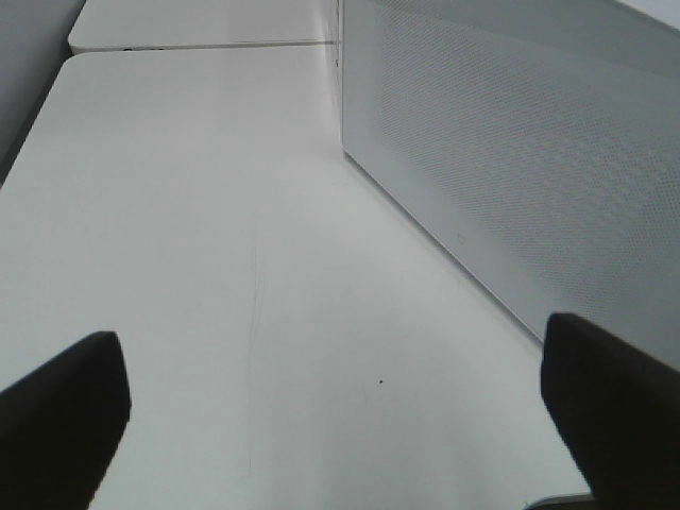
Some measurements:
Operator: Which one is closer up, the surface at (325,23) or the surface at (88,124)?
Robot: the surface at (88,124)
Operator: How much is the distance from the surface at (430,318) to the surface at (296,77)?
Robot: 36.9 centimetres
Operator: Locate any bare desk and estimate the distance from the camera (centimetres).
Robot: (211,213), 50.0 centimetres
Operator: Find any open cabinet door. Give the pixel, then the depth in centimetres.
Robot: not in view
